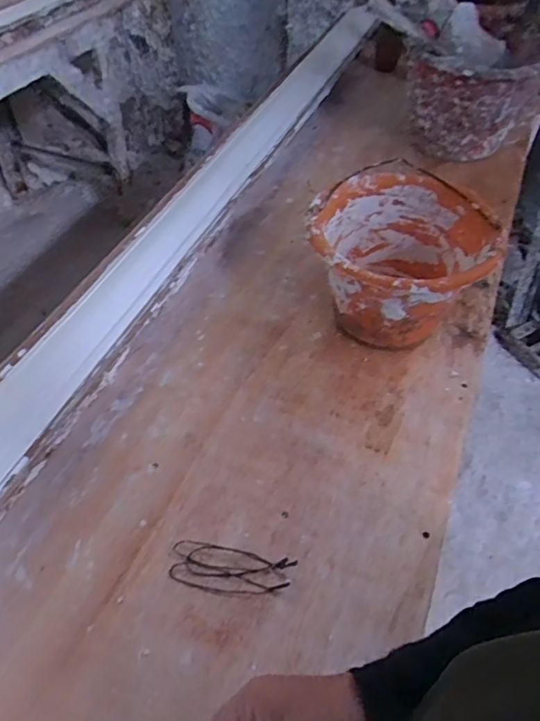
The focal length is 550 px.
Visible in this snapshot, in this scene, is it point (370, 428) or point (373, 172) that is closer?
point (370, 428)

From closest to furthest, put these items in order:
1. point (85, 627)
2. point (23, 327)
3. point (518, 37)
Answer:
1. point (85, 627)
2. point (518, 37)
3. point (23, 327)

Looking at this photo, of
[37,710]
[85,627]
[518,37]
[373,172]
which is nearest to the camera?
[37,710]

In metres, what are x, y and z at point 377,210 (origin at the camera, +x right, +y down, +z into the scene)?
(0.161, -0.224, 0.827)

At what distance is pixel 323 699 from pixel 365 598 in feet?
0.72

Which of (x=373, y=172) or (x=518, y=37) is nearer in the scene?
(x=373, y=172)

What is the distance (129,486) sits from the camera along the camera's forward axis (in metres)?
0.64

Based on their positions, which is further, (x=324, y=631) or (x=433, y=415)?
(x=433, y=415)

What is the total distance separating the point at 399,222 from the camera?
0.84 metres

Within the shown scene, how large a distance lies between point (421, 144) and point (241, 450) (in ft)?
2.69

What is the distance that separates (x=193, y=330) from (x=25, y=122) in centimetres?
224.0

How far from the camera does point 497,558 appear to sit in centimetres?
140.0

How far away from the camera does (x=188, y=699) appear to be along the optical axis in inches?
19.82

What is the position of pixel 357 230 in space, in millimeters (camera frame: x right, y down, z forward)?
(130, -195, 831)

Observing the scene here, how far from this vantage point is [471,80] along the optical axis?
97.8 cm

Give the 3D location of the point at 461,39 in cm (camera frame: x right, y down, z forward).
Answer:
(37.4, -62.8, 108.5)

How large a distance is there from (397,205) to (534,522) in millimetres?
1014

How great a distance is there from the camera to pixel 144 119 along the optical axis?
8.322ft

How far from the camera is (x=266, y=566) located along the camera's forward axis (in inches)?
22.90

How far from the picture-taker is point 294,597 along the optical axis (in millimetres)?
562

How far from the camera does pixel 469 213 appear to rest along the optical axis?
0.77m

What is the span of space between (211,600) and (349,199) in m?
0.56

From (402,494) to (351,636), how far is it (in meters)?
0.17
